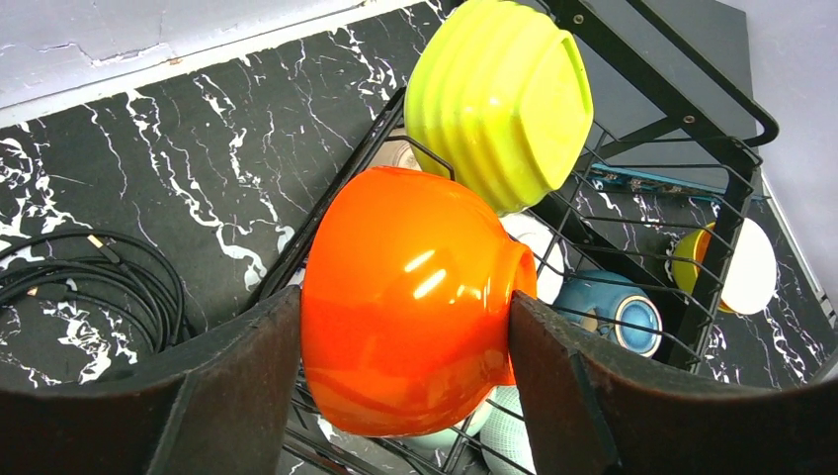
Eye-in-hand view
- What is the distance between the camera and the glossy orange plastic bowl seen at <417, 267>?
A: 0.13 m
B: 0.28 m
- A
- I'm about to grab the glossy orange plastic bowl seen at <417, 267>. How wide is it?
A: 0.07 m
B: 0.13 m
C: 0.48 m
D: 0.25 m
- A
